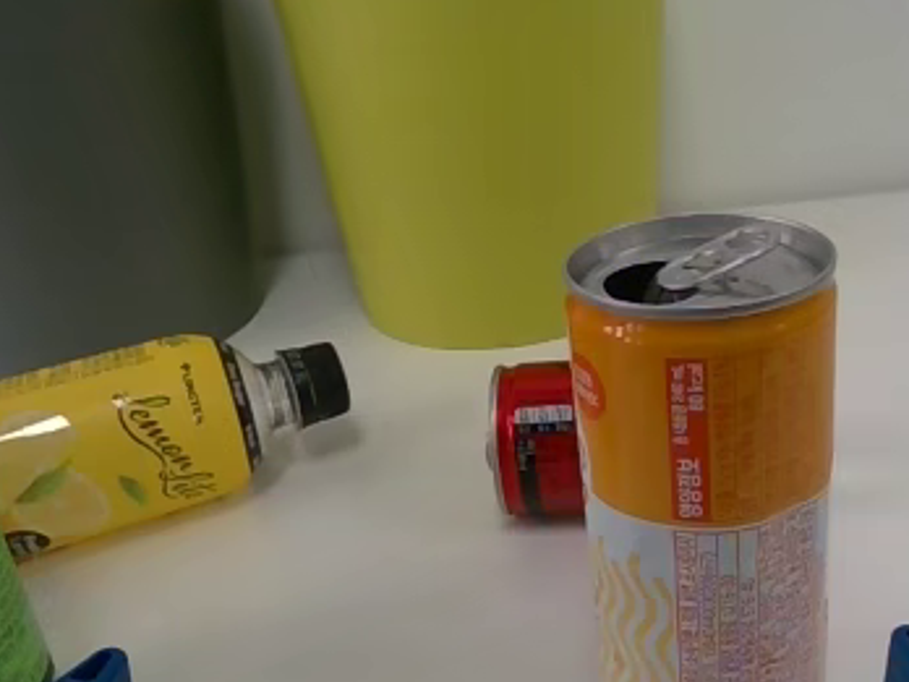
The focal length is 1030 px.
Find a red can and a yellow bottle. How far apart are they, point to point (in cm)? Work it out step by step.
Red can: pixel (539, 440), depth ≈ 33.1 cm
Yellow bottle: pixel (129, 440), depth ≈ 35.7 cm
Difference across the image ≈ 14.2 cm
Depth difference = 35.7 - 33.1 = 2.6 cm
Total distance = sqrt(difference across the image^2 + depth difference^2) = sqrt(14.2^2 + 2.6^2) = 14.4 cm
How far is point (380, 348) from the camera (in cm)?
51.0
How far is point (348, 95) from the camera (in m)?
0.45
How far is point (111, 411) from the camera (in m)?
0.36
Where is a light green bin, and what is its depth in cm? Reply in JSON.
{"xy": [468, 58], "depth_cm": 42.3}
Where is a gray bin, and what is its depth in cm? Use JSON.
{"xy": [58, 105], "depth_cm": 44.5}
